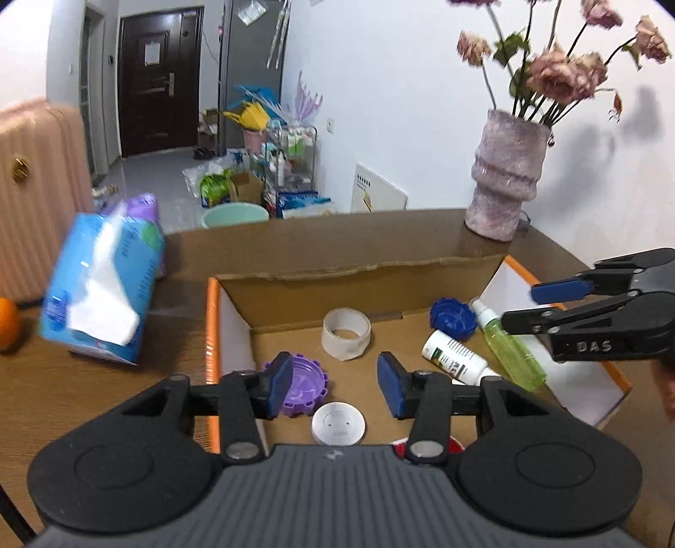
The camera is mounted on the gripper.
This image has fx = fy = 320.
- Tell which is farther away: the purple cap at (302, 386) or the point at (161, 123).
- the point at (161, 123)
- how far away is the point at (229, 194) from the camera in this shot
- roughly 2222 mm
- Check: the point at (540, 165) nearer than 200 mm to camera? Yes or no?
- no
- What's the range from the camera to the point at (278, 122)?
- roughly 1976 mm
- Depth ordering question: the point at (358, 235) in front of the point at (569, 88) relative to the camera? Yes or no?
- no
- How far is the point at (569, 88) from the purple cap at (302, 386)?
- roughly 438 mm
